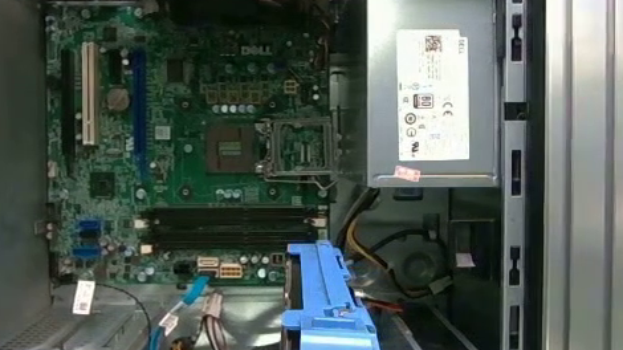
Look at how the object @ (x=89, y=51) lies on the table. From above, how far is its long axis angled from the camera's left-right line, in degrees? 90°.
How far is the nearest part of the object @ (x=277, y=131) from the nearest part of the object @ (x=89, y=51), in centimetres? 13 cm.
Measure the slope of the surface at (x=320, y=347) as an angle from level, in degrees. 72°.
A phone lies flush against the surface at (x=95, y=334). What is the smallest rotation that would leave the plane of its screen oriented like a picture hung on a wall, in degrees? 0°.
